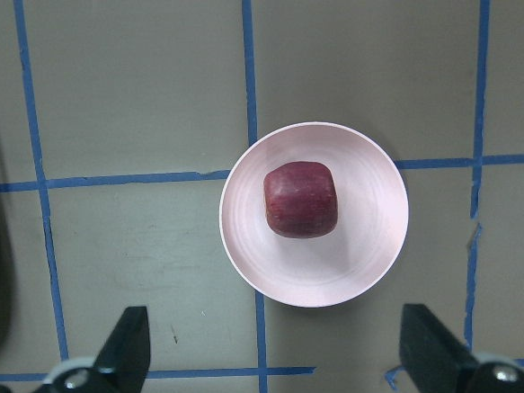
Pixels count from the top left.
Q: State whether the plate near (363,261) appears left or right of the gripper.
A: right
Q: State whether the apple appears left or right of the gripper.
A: right
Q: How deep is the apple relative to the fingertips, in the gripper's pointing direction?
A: 228 millimetres
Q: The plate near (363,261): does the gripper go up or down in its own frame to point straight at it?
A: down
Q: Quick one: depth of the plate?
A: 462 millimetres
